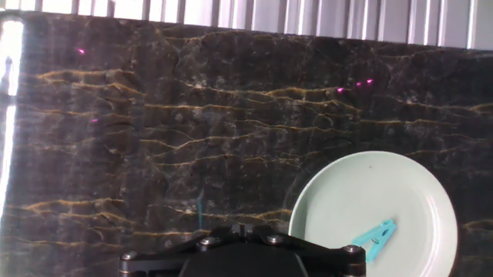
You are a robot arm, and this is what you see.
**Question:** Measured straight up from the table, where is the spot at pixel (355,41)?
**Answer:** 0mm

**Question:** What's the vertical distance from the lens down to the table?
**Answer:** 405mm

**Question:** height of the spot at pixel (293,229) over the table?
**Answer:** 23mm

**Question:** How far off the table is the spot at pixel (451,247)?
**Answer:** 23mm

